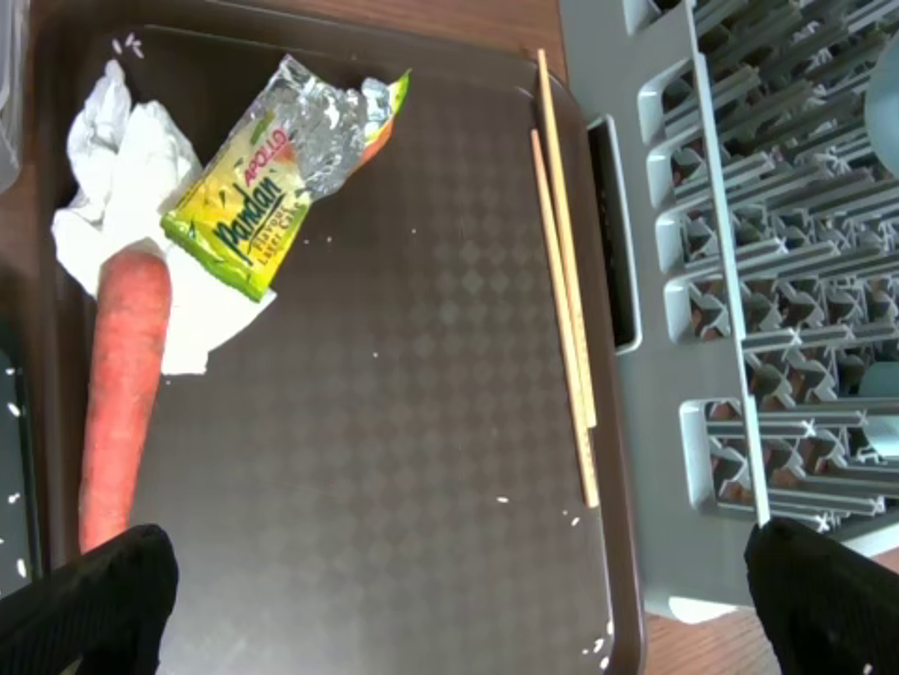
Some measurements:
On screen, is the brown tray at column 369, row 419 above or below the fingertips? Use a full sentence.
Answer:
The brown tray at column 369, row 419 appears above the fingertips in the image.
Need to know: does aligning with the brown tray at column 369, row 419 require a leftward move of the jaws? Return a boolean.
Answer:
True
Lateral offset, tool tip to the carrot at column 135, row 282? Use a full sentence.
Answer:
Lining my fingers up with the carrot takes a sideways move of 13.6 cm left.
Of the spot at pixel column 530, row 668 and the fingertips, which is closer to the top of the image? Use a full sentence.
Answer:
The fingertips are nearer the top of the image than the spot at pixel column 530, row 668.
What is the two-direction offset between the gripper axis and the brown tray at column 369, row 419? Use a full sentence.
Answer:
The alignment correction needed for the brown tray at column 369, row 419 in the gripper's own frame is 4.9 cm left and 10.6 cm down.
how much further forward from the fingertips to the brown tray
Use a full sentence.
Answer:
Along the gripper's pointing direction, the brown tray lies ahead of the fingertips by 19.7 cm.
